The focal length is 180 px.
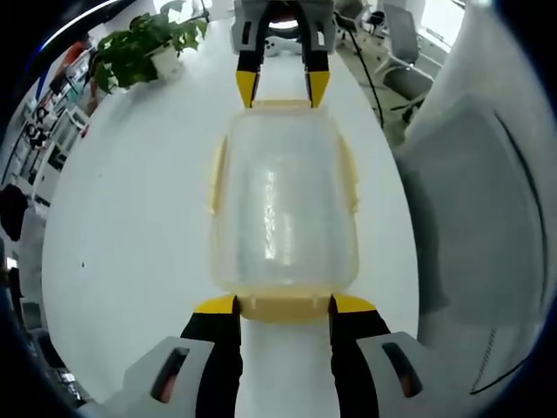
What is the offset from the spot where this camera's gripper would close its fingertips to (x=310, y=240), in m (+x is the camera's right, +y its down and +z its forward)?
(0.032, -0.017, 0.072)

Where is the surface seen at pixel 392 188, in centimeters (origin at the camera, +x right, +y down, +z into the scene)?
(15.2, -2.9, 22.3)

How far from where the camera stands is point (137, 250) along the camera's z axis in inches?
8.08

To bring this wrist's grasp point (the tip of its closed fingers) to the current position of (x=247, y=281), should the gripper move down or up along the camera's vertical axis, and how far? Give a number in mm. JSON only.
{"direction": "down", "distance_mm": 24}

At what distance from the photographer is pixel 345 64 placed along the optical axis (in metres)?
1.58

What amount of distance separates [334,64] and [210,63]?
0.36 m

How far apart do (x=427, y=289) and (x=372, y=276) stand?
0.10 metres

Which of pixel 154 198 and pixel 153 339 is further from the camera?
pixel 154 198

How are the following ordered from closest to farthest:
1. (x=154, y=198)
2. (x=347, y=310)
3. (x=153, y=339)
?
(x=347, y=310), (x=153, y=339), (x=154, y=198)

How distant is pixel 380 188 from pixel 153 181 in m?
0.34

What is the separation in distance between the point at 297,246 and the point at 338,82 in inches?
13.85

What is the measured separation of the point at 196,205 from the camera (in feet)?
0.74

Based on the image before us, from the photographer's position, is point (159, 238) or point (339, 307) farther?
point (159, 238)

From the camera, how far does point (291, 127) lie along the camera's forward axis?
242mm

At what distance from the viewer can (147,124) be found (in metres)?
0.31

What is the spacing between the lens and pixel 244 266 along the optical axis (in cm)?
18.6

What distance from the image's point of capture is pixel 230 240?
0.20m

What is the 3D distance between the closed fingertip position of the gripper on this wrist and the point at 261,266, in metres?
0.07

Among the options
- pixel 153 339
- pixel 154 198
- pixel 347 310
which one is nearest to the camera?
pixel 347 310

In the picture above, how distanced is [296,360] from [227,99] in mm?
429

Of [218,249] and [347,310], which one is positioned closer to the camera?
[347,310]

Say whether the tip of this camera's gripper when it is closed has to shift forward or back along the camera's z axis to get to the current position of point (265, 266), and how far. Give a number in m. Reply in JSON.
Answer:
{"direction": "forward", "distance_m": 0.062}

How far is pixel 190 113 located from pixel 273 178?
9.70 inches

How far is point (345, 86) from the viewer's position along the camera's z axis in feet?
1.02

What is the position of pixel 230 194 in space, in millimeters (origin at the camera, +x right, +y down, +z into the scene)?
(-63, -18, 214)

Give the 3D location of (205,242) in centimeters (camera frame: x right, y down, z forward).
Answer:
(-9.3, 4.0, 20.7)

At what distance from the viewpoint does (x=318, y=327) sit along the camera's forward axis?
16.8 cm
